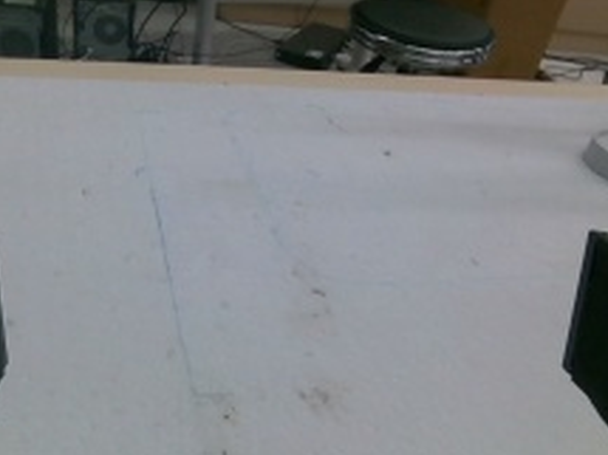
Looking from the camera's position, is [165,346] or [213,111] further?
[213,111]

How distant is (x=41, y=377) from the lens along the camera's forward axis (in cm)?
19.4

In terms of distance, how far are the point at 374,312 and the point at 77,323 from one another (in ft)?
0.386

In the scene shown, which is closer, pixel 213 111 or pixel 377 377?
pixel 377 377

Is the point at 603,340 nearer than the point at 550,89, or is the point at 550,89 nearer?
the point at 603,340

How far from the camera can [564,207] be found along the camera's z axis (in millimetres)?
362

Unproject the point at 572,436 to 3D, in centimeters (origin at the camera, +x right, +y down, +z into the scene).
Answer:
(9.2, 7.2, 22.5)

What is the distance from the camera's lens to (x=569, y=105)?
49.9 centimetres

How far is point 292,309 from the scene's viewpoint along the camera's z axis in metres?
0.248

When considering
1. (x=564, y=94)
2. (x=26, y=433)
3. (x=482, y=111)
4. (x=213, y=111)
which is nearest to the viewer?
(x=26, y=433)

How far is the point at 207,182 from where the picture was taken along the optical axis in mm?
312

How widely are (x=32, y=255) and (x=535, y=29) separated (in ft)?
7.889

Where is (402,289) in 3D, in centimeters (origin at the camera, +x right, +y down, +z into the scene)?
(4.1, 2.7, 27.3)

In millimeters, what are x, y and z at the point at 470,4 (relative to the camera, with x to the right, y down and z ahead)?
(607, -827, 2356)

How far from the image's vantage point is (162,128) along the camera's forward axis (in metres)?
0.350

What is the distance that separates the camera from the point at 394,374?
0.755 feet

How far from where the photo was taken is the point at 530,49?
2370 mm

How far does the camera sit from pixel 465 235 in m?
0.318

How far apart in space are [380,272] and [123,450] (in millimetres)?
141

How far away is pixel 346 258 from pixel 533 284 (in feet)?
0.284

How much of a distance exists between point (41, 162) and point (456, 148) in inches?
9.82

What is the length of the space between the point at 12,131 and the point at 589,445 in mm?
297

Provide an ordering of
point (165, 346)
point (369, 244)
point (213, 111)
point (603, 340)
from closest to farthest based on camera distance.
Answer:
1. point (603, 340)
2. point (165, 346)
3. point (369, 244)
4. point (213, 111)
